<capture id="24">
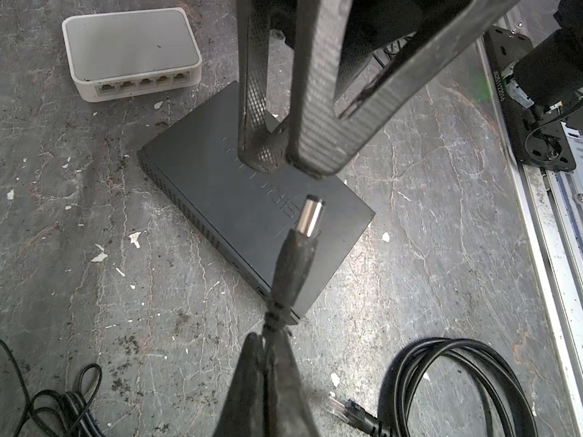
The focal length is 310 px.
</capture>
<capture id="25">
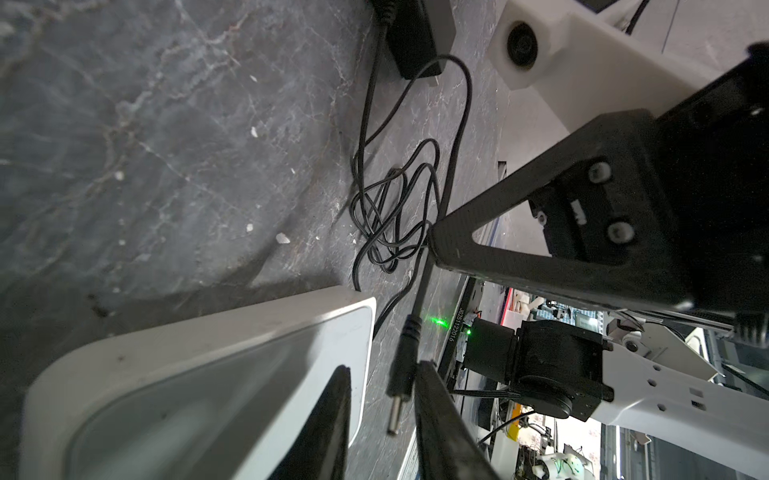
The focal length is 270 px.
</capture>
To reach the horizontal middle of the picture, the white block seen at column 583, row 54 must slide left.
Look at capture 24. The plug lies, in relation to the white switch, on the right side of it in the image.
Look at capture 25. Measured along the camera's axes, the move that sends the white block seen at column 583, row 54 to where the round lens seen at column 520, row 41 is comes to 0.9 inches to the left, 0.5 inches up and 0.5 inches forward.
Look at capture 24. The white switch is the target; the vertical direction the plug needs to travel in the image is up.
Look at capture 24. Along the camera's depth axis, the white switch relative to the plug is farther.
